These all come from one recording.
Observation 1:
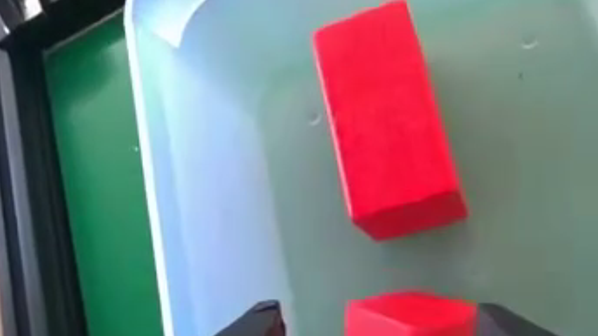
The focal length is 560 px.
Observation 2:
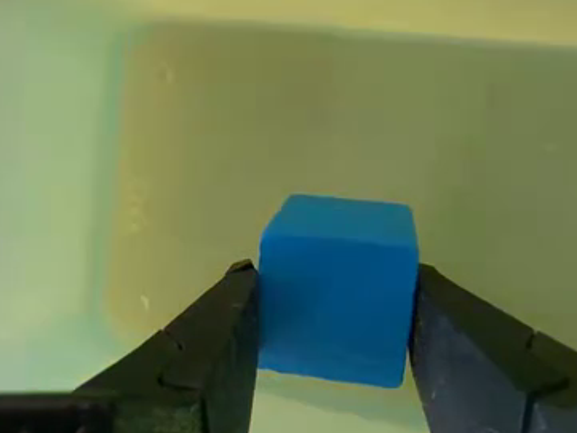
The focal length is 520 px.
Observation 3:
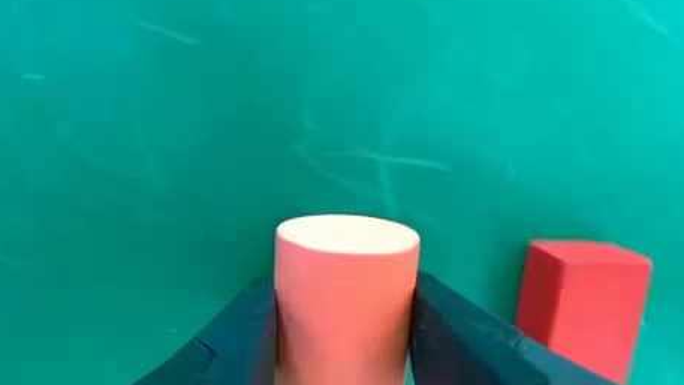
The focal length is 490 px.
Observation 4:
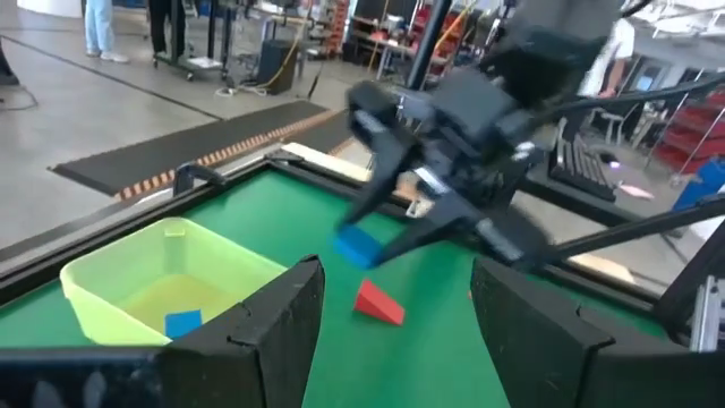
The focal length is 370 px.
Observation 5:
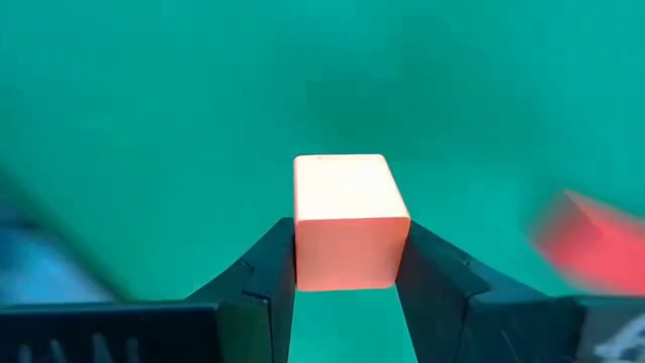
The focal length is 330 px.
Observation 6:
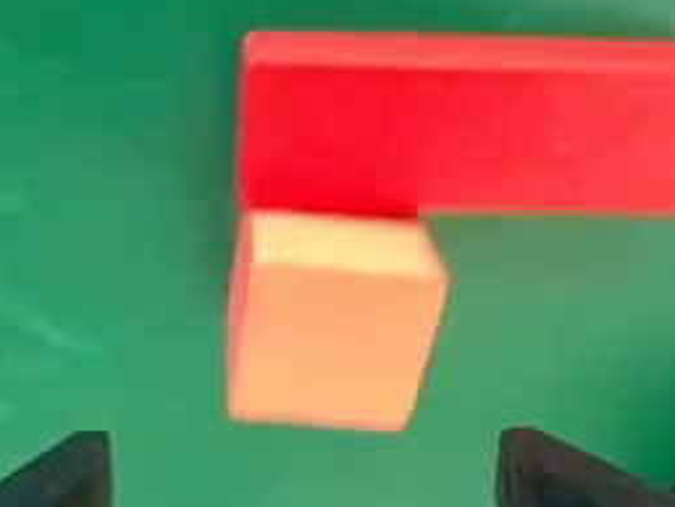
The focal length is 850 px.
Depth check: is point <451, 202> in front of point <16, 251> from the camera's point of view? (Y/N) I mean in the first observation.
Y
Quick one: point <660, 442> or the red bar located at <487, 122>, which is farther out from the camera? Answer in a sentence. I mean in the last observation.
Depth comparison of the red bar located at <487, 122> and point <660, 442>: the farther is point <660, 442>.
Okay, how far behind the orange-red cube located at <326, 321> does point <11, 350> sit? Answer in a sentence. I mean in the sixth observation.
Taking the orange-red cube located at <326, 321> as the reference, point <11, 350> is farther away by 0.044 m.
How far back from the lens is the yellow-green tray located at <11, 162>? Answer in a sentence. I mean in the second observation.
Relative to the camera, the yellow-green tray located at <11, 162> sits at a depth of 0.132 m.
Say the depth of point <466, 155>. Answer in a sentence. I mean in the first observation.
Along the camera's viewing axis, point <466, 155> is 0.180 m out.
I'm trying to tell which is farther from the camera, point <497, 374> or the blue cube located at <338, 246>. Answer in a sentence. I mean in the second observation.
Comparing point <497, 374> with the blue cube located at <338, 246>, the object at greater depth is the blue cube located at <338, 246>.
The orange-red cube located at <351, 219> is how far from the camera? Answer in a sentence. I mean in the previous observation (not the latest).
The camera is separated from the orange-red cube located at <351, 219> by 0.084 m.
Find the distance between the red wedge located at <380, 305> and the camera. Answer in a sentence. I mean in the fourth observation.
From the lens, the red wedge located at <380, 305> is about 0.428 m away.
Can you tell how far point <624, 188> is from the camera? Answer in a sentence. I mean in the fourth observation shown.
Relative to the camera, point <624, 188> sits at a depth of 0.997 m.
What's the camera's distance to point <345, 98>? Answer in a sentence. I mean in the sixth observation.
The scene depth at point <345, 98> is 0.120 m.
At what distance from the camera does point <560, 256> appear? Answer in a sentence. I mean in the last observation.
The distance between the lens and point <560, 256> is 0.157 m.
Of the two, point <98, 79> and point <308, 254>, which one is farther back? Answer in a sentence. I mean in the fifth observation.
Of point <98, 79> and point <308, 254>, the camera is farther from point <98, 79>.
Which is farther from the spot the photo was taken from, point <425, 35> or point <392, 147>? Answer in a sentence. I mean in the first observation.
Comparing point <425, 35> with point <392, 147>, the object at greater depth is point <425, 35>.
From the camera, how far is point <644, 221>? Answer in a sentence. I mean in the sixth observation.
Looking through the camera, point <644, 221> is about 0.154 m away.
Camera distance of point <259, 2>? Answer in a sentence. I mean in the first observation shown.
The scene depth at point <259, 2> is 0.188 m.
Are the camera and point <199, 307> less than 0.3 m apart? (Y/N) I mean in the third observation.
Y
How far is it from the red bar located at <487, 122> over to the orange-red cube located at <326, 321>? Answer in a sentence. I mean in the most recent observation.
The estimated distance from the orange-red cube located at <326, 321> to the red bar located at <487, 122> is 0.036 m.
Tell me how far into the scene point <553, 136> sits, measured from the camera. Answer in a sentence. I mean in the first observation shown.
The camera is separated from point <553, 136> by 0.172 m.
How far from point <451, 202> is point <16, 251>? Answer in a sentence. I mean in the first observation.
Point <16, 251> and point <451, 202> are 0.169 m apart.
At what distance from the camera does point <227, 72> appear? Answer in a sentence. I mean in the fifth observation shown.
Seen from the camera, point <227, 72> lies at a depth of 0.141 m.
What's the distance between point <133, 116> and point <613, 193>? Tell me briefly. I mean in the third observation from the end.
Straight-line distance, point <133, 116> to point <613, 193>: 3.167 m.
